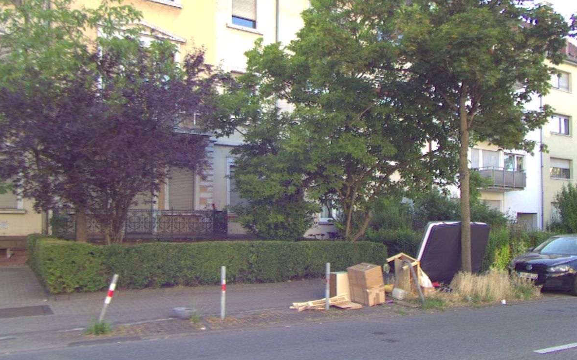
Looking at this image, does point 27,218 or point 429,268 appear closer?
point 429,268

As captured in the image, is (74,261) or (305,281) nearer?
(74,261)

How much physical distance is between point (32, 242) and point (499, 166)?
26009mm

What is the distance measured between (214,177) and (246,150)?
3.63 m

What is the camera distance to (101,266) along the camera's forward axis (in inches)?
395

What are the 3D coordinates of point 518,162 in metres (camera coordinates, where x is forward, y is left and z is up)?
(30.32, -14.00, 0.97)

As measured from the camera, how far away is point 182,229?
53.6ft

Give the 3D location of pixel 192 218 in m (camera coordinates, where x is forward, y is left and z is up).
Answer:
(17.75, 3.63, -1.39)

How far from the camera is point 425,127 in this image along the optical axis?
1380 cm

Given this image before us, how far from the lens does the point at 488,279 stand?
36.4ft

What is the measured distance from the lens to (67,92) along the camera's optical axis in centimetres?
943

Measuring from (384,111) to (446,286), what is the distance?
4.59 metres

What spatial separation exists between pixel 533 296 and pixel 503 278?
2.55 ft

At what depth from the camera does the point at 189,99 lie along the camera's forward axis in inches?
361

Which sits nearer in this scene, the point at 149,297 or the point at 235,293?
the point at 149,297

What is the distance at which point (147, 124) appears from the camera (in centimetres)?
1006

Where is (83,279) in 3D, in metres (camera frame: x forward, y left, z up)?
(9.76, 4.32, -2.01)

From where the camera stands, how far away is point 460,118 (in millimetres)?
11709

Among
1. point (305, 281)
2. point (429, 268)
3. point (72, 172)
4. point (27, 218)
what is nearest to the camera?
point (72, 172)

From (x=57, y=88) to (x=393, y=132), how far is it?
9573 millimetres

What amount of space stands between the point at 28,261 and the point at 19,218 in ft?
11.0

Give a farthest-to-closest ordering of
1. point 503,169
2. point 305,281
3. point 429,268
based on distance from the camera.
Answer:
point 503,169 > point 305,281 > point 429,268

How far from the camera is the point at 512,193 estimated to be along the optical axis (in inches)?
1163
